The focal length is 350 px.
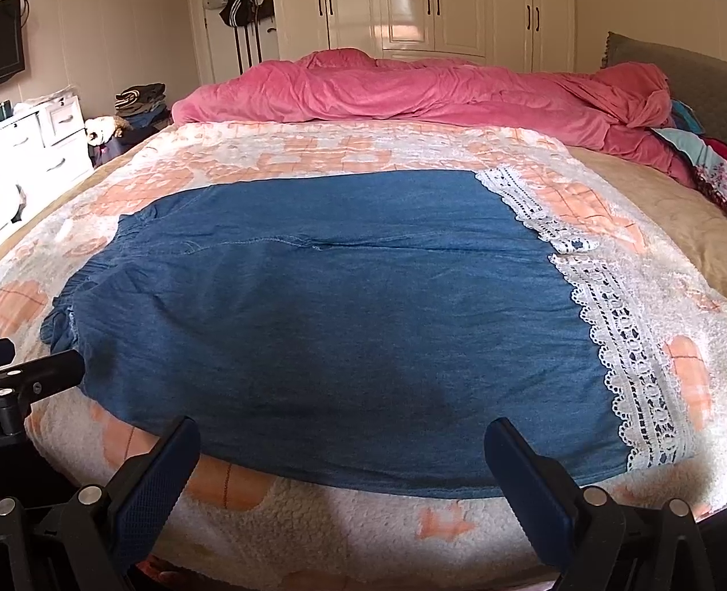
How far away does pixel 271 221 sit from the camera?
0.34 meters

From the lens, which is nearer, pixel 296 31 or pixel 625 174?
pixel 625 174

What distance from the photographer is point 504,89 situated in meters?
0.80

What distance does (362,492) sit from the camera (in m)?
0.16

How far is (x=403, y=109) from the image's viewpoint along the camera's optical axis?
80.7 cm

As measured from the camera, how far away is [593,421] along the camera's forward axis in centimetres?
16.3

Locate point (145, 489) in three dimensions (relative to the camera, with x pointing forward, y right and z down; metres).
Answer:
(0.063, -0.053, 0.046)

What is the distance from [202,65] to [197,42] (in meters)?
0.27

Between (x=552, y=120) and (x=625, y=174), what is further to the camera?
(x=552, y=120)

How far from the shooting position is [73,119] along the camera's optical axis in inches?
42.62

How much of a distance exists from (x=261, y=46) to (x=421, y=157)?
3164 mm

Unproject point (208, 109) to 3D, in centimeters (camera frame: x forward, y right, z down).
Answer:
(84.3, -43.6, -54.9)

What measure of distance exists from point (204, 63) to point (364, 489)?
3.82 metres

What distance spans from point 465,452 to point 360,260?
0.17 meters

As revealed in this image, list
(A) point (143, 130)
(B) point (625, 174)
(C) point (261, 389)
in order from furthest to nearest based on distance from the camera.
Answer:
1. (A) point (143, 130)
2. (B) point (625, 174)
3. (C) point (261, 389)

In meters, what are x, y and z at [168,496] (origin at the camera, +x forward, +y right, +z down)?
(0.073, -0.053, 0.054)

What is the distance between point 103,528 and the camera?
48 millimetres

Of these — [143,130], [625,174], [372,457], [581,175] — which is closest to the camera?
[372,457]

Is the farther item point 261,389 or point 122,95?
point 122,95

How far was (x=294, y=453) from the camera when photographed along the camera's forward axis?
162mm

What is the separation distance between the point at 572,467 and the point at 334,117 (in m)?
0.89

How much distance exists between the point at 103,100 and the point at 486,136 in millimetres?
2322

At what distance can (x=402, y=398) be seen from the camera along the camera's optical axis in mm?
184
